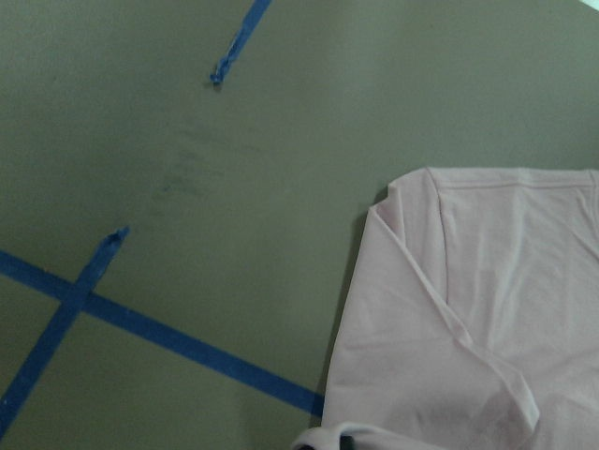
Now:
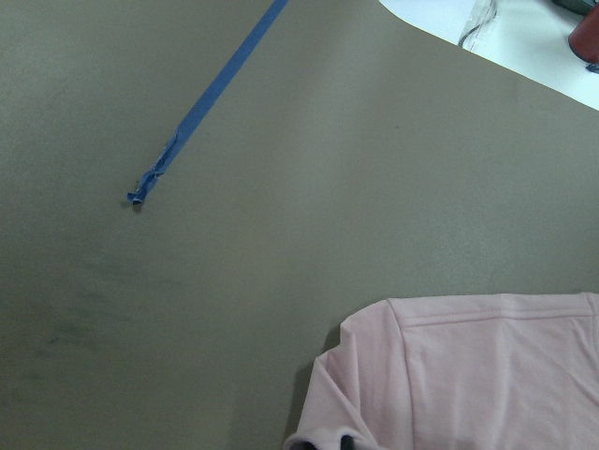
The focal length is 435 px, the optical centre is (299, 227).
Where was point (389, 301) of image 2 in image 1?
[428, 169]
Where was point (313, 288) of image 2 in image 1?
[365, 157]
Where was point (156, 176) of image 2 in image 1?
[230, 62]
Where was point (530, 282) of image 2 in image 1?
[542, 159]
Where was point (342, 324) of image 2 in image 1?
[389, 184]
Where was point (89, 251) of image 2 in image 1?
[184, 121]
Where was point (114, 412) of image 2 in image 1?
[220, 240]
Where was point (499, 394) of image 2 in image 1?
[514, 241]
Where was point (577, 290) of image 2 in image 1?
[581, 167]
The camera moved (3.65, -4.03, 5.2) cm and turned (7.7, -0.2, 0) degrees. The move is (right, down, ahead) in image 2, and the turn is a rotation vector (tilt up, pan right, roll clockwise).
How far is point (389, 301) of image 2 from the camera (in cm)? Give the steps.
Same point in image 1: (428, 169)
Lens distortion: small
With the camera's turn undone = (428, 169) rotated by (-7.7, 0.2, 0) degrees = (429, 228)
Shift in y = 228 - 301 = -73 px
Pixels from centre = 228 - 227 = 1 px
Depth = (focal length * move down - pixels from centre * move ahead) / shift = (435 * (-4.03) - 1 * 5.2) / (-73) = (-1753.05 - 5.2) / (-73) = -1758.25 / (-73) = 24.1 cm
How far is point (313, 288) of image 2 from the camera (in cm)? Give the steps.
Same point in image 1: (365, 157)
Lens distortion: small
With the camera's turn undone = (365, 157) rotated by (-7.7, 0.2, 0) degrees = (366, 216)
Shift in y = 216 - 288 = -72 px
Pixels from centre = 216 - 227 = -11 px
Depth = (focal length * move down - pixels from centre * move ahead) / shift = (435 * (-4.03) - (-11) * 5.2) / (-72) = (-1753.05 - (-57.2)) / (-72) = -1695.85 / (-72) = 23.6 cm
